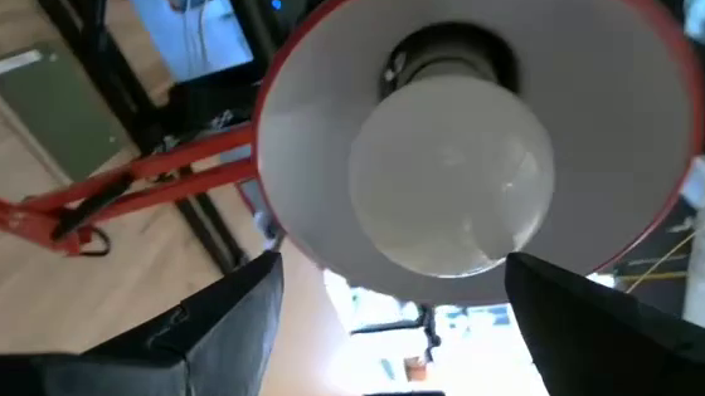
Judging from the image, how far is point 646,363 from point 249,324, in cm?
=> Estimated: 7 cm.
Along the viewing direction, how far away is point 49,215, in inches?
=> Around 12 in.
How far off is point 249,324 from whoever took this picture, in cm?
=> Point 249,324 sits about 8 cm away.
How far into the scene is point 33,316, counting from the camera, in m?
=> It's roughly 0.50 m from the lens.
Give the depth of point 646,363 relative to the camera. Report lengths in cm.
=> Approximately 6 cm.
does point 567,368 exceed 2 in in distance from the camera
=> Yes
